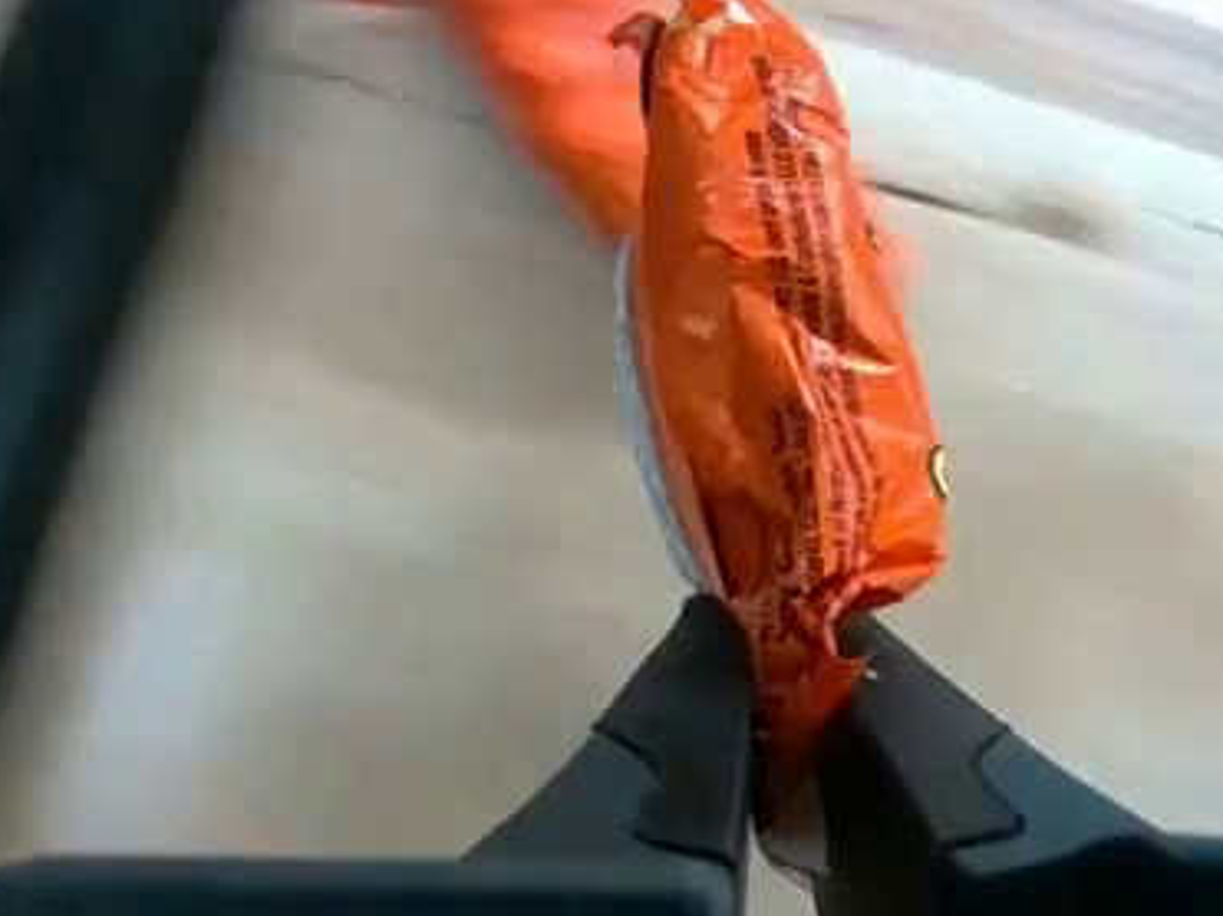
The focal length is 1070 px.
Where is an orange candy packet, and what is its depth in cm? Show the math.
Location: (779, 406)
Edges: (632, 391), (900, 323)
Span in the image = sqrt((900 - 632)^2 + (391 - 323)^2) = 276 px
Physical span ≈ 2.4 cm
Depth = focal length * physical span / span in the image = 1070 * 2.4 / 276 = 9.3 cm
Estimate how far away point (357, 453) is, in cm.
13.8
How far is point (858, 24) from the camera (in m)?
0.154
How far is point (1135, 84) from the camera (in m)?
0.157
